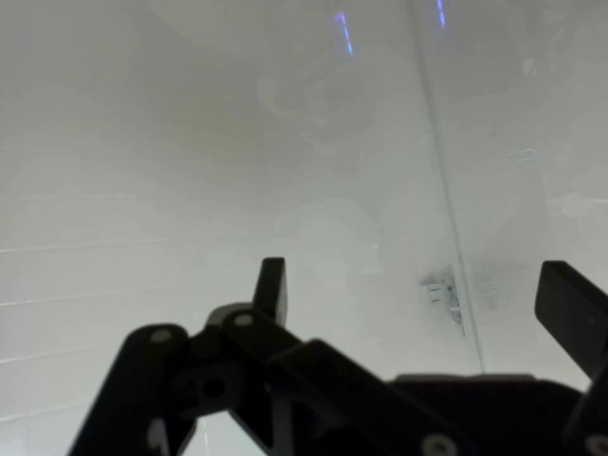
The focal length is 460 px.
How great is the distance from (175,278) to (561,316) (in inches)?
38.44

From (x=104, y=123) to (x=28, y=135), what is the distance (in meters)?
0.14

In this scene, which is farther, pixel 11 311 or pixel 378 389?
pixel 11 311

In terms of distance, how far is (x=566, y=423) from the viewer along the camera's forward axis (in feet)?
0.27

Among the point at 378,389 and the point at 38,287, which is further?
the point at 38,287

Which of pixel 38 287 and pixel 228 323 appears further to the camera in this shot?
pixel 38 287

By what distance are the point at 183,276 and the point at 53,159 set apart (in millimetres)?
357

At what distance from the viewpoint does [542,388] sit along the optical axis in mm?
90

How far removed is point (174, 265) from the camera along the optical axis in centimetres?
104.6

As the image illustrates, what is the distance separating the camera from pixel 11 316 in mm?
939

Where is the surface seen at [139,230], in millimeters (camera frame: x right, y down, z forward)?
(-357, 5, 1027)

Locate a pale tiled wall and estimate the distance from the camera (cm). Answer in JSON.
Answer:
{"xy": [45, 273], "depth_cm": 96.4}

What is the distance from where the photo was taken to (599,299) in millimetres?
122

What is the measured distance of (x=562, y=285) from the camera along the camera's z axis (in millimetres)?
143

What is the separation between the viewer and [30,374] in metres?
0.94

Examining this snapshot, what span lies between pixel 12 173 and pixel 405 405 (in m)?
1.07

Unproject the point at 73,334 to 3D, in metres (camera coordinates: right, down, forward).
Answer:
(-0.467, 0.217, 0.967)

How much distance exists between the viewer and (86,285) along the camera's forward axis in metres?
0.98
